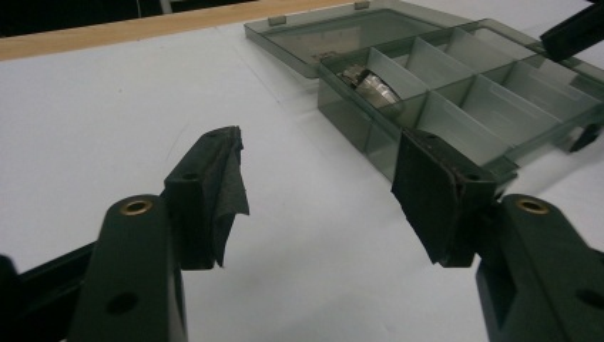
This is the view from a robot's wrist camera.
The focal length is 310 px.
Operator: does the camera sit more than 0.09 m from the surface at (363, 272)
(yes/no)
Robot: yes
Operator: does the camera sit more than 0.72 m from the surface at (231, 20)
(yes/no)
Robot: no
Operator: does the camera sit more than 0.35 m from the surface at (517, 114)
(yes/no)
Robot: no
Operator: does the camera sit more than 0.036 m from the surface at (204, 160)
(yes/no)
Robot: yes
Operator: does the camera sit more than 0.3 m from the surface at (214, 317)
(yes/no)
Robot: no
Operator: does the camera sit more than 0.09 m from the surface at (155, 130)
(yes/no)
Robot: yes
